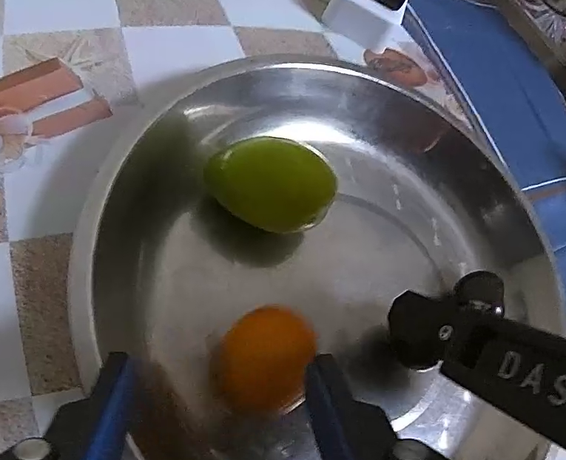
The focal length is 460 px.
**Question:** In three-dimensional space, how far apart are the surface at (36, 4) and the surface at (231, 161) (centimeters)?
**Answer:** Around 16.1cm

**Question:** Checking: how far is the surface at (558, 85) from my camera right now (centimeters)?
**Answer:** Around 45.6cm

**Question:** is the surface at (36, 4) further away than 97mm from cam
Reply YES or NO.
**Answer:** YES

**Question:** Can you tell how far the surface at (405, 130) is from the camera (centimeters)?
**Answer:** Around 23.8cm

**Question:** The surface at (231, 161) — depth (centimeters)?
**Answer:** Around 17.6cm

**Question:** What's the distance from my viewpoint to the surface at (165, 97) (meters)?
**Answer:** Around 0.171m

